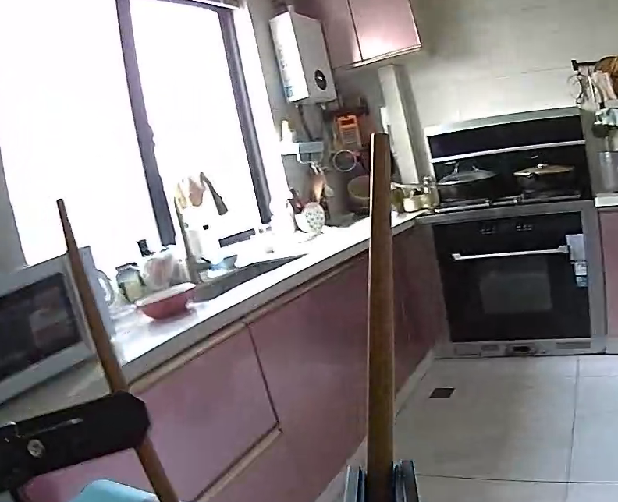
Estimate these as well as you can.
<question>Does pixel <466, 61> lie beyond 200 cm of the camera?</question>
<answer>yes</answer>
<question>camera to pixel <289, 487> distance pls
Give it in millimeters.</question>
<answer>Close to 1300 mm.</answer>
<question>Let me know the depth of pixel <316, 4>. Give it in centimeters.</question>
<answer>It's about 273.2 cm away.</answer>
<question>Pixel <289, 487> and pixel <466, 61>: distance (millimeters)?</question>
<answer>Somewhere around 2498 mm.</answer>
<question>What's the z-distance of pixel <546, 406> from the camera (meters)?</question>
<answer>1.750 m, roughly.</answer>
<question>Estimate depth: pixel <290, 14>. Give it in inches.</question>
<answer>Somewhere near 98.1 in.</answer>
